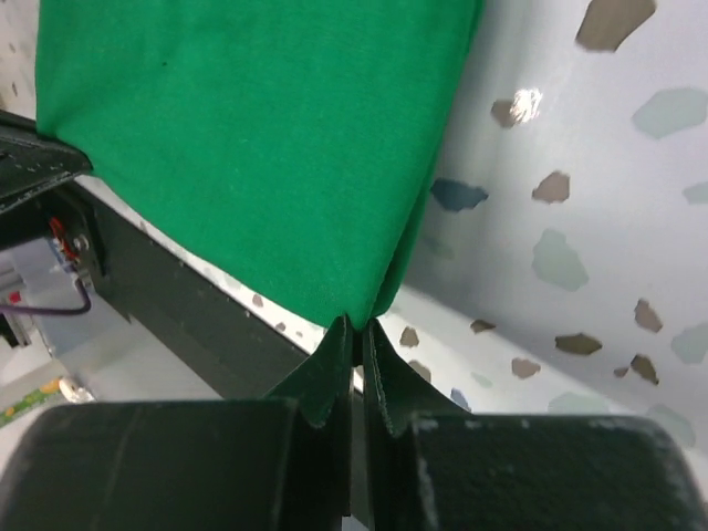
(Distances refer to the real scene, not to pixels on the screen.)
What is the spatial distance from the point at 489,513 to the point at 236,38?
0.171 m

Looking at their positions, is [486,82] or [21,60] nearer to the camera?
[486,82]

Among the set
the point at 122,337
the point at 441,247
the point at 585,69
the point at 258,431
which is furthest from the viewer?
the point at 122,337

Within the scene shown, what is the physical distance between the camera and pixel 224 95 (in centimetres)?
16.8

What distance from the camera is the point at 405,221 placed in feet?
0.450

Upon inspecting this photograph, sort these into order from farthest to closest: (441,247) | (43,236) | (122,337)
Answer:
(122,337), (43,236), (441,247)

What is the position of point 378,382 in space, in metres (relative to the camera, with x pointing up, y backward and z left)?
(-0.022, -0.087, -0.003)

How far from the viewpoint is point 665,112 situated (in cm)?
9.8

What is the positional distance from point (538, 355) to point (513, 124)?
77 millimetres

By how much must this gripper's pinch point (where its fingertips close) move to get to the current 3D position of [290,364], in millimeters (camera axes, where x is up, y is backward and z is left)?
(-36, -107, 41)

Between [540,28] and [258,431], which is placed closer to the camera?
[258,431]

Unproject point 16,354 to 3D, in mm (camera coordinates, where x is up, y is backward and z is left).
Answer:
(-227, -1190, 960)

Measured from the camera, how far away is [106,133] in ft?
0.689

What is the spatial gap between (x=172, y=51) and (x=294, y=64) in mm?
67

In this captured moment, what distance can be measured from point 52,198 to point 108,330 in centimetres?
16.8

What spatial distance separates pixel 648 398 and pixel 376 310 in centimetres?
8.9

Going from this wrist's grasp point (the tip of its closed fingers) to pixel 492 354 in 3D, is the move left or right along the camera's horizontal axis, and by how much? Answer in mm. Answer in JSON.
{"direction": "right", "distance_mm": 49}

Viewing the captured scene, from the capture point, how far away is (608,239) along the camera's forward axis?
0.386 ft

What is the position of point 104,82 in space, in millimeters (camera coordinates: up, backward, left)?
(88, -200, 120)

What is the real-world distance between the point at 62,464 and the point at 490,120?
0.406 ft

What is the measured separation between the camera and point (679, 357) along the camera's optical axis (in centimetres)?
12.0

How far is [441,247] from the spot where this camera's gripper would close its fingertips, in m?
0.040

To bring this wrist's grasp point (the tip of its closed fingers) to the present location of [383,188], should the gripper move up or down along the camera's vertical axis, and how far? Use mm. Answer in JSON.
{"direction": "up", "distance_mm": 44}

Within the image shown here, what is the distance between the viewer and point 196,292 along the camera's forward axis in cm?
29.4

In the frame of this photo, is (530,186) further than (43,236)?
No

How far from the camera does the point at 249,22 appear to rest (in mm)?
151

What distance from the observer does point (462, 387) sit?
0.586 feet
